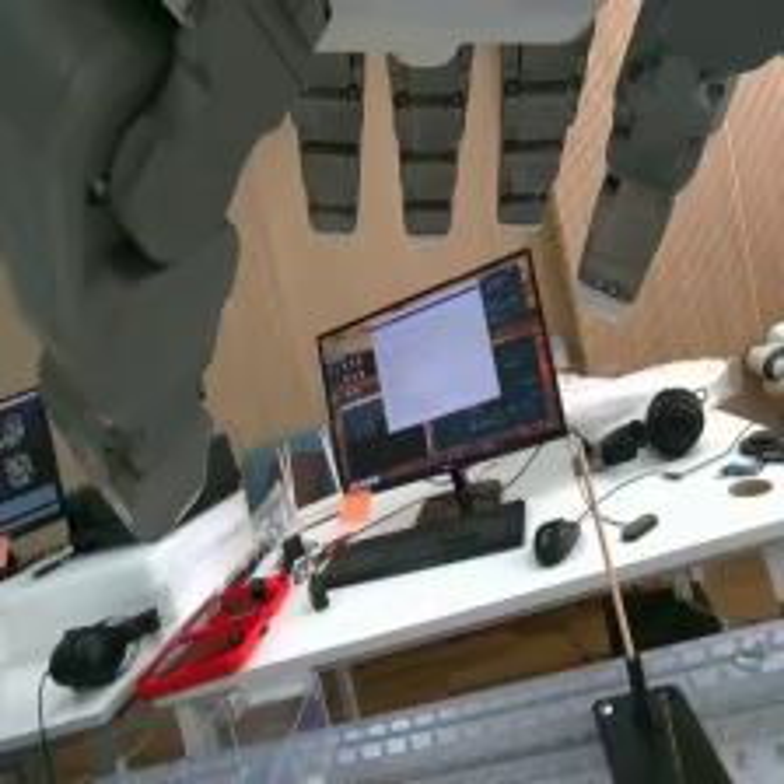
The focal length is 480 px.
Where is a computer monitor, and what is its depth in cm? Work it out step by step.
Location: (460, 372)
Edge pixels: (331, 404), (546, 356)
Size in the image = sqrt((546 - 331)^2 + (404 - 356)^2) = 220 px
Physical size: about 51.8 cm
Distance = focal length * physical size / size in the image = 480 * 51.8 / 220 = 113.0 cm
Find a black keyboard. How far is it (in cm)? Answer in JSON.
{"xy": [428, 544], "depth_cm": 96.8}
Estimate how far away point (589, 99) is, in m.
2.427
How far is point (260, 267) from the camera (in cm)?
292.5
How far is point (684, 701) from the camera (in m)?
0.364
